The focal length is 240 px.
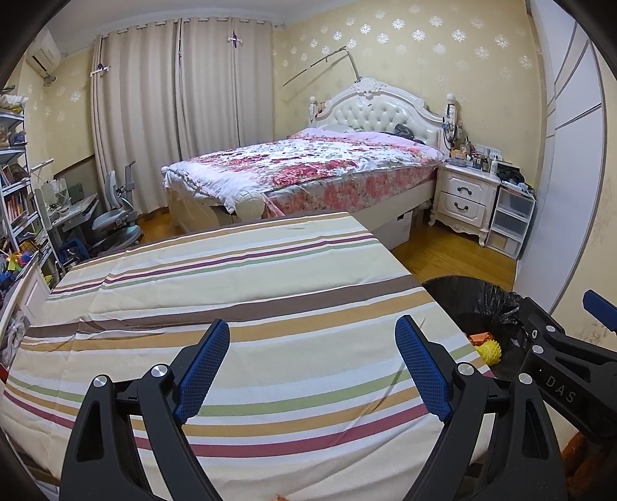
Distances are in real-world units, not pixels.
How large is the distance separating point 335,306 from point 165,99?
10.029 ft

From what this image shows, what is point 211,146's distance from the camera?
258.7cm

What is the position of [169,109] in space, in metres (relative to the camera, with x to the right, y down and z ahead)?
(-1.669, -1.747, 1.979)

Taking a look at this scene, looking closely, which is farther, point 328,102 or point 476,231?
point 328,102

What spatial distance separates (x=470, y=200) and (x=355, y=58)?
206.8 cm

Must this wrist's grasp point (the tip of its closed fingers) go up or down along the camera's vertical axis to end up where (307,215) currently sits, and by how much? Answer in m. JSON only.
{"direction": "up", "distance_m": 0.131}

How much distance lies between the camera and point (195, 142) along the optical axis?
2.408m

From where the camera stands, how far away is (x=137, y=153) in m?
1.981

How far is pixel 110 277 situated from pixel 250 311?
0.341m

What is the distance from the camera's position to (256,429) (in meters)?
0.158

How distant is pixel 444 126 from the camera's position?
5.405ft

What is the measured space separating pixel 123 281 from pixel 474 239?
2168 mm

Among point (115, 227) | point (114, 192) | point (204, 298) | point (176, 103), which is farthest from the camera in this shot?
point (176, 103)

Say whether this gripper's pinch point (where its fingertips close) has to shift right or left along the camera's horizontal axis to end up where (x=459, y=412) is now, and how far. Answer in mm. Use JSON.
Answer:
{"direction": "right", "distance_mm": 44}

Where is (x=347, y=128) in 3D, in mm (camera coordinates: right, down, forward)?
(399, -1456, 2339)

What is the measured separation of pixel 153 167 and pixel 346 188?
2.480 m

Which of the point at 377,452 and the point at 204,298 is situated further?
the point at 204,298

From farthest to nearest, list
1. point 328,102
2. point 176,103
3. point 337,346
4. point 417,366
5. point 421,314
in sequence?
point 328,102, point 176,103, point 421,314, point 337,346, point 417,366

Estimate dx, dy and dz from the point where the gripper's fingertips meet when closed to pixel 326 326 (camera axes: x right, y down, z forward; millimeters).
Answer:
(17, 41, 127)

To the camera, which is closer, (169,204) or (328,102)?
(169,204)

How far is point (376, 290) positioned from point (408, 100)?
2351mm

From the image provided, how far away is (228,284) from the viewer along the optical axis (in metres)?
0.328

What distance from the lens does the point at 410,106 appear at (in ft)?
5.946

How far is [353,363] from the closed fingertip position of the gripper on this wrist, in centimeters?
11.5

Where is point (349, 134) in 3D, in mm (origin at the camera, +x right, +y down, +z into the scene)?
(364, -1188, 2025)

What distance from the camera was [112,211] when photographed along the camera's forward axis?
1.672 m

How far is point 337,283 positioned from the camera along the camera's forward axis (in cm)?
31.8
